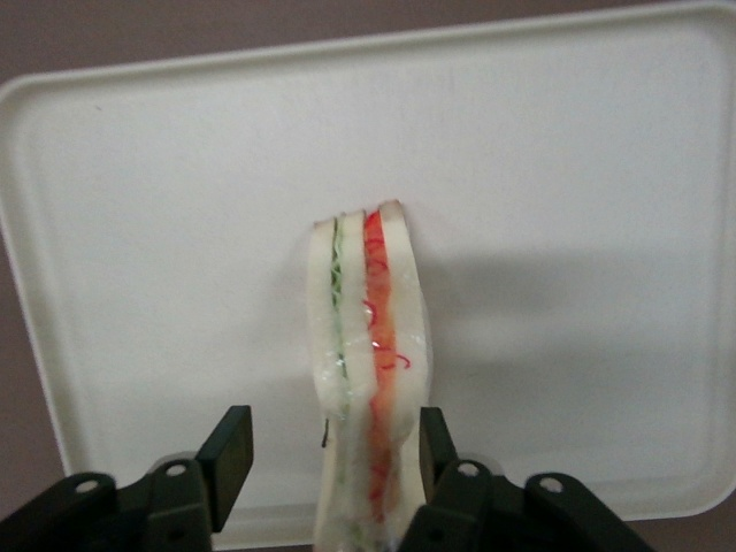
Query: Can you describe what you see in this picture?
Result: A layered sandwich in clear wrapping is on a white tray with rounded corners, between the two black fingers of a gripper.
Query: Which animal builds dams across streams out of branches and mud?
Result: The beaver
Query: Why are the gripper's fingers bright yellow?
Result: The gripper's fingers aren't yellow; they're black.
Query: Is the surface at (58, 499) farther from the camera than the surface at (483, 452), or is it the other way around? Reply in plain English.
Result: From the camera's viewpoint, the farther of the surface at (58, 499) and the surface at (483, 452) is the surface at (483, 452).
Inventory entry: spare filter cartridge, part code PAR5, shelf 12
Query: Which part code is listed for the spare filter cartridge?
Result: The part code listed is PAR5.
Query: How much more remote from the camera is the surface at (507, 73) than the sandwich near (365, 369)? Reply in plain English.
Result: From the viewpoint, the surface at (507, 73) is farther than the sandwich near (365, 369) by approximately 35 millimetres.
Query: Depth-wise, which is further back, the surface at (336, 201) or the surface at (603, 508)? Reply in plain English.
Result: Comparing the surface at (336, 201) with the surface at (603, 508), the object at greater depth is the surface at (336, 201).
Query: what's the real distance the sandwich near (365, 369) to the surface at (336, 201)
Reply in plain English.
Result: The surface at (336, 201) lies at a distance from the sandwich near (365, 369) of about 91 millimetres.
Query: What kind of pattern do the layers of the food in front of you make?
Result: Lengthwise stripes of white, green and red-orange
